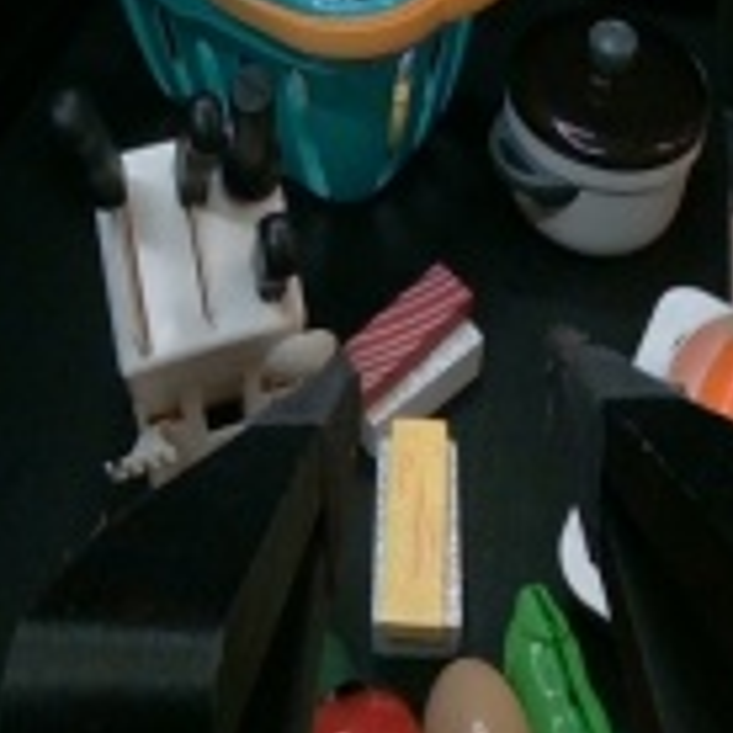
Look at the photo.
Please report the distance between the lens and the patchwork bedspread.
I can't find the patchwork bedspread in this picture.
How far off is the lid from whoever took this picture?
It's 0.463 meters away.
